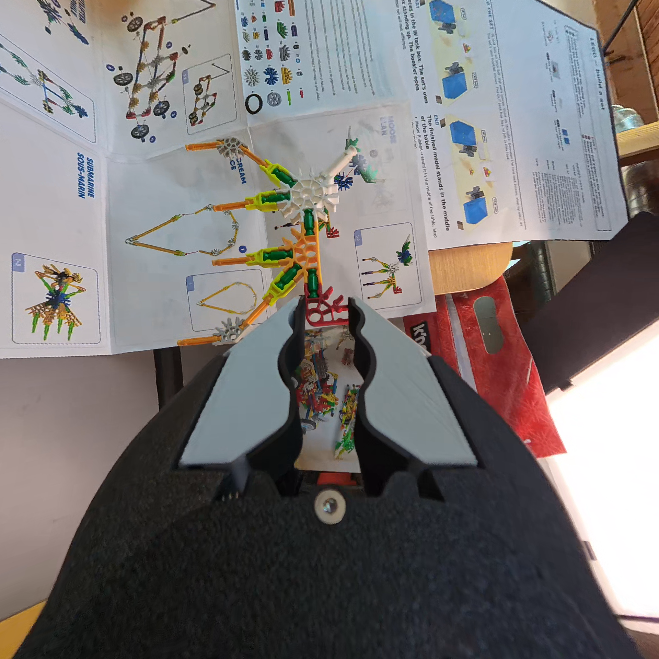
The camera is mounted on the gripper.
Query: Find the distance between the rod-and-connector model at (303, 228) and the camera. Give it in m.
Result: Approximately 0.158 m
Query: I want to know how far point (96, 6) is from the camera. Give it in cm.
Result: Approximately 27.7 cm
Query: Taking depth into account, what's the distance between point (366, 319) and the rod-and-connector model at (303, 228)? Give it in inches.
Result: Approximately 2.9 in
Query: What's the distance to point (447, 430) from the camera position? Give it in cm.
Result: Approximately 7.1 cm
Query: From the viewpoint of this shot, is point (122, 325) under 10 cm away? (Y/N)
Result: N
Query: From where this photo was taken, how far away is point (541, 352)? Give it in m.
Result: Approximately 0.331 m
